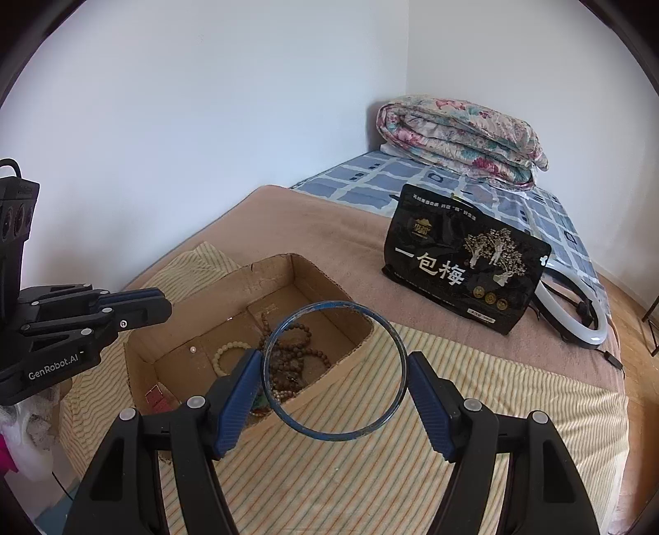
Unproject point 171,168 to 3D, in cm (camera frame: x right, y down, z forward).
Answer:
(-31.1, -23.1, 38.7)

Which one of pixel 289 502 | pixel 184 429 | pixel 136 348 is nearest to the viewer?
pixel 184 429

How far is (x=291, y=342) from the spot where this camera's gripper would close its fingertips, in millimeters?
185

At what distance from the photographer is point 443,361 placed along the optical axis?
290mm

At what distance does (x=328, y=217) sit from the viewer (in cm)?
53.3

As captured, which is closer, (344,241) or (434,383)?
(434,383)

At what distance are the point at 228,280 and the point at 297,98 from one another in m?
0.582

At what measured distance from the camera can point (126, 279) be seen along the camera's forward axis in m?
0.389

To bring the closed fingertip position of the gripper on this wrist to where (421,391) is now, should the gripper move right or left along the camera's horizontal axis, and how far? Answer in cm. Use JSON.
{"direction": "right", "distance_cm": 3.5}

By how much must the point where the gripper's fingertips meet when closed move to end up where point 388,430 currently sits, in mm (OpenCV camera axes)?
(59, 116, 104)

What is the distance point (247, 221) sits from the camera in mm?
521

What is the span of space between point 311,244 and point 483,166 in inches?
33.14

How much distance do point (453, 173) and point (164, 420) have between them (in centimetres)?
110.6

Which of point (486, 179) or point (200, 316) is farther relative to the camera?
point (486, 179)

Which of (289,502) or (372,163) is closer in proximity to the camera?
(289,502)

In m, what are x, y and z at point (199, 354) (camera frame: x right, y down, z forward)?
(-0.169, 0.087, 0.288)

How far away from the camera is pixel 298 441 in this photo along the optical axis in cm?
22.5

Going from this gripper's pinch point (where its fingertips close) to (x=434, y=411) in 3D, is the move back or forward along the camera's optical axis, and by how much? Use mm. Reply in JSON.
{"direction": "back", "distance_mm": 53}

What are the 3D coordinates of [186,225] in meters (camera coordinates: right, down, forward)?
(-0.314, -0.132, 0.479)

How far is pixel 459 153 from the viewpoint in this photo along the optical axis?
0.835m

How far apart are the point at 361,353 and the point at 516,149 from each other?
0.982 meters

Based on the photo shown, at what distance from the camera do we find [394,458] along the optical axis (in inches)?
8.24

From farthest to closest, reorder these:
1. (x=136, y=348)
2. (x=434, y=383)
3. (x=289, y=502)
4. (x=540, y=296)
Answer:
(x=540, y=296), (x=136, y=348), (x=289, y=502), (x=434, y=383)

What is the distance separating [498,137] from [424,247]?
78.7cm

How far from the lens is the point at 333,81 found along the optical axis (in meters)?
0.636

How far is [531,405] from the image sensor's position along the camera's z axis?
22.8 cm

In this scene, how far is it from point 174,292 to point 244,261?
0.136m
